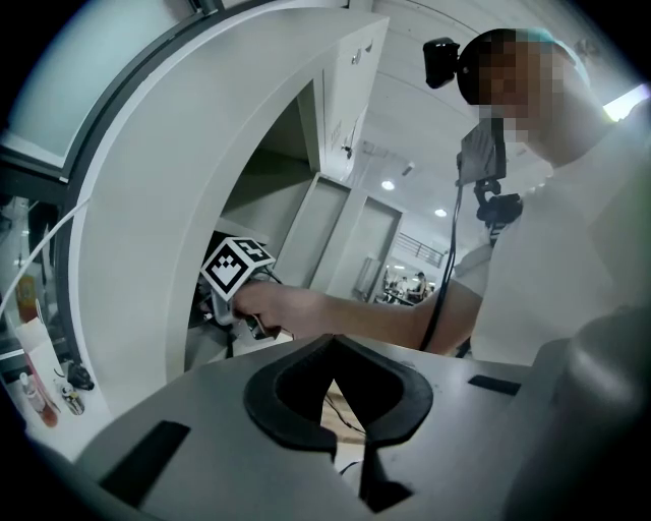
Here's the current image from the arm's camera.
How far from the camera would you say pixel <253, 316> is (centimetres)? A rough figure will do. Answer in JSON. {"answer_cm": 21}
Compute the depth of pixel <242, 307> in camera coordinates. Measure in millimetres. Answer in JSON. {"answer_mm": 200}
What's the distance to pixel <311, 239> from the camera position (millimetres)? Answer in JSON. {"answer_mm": 376}
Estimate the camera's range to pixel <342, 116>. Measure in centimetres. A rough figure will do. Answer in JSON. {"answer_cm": 30}
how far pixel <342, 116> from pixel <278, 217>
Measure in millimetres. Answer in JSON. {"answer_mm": 309}
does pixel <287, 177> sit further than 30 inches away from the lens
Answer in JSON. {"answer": false}
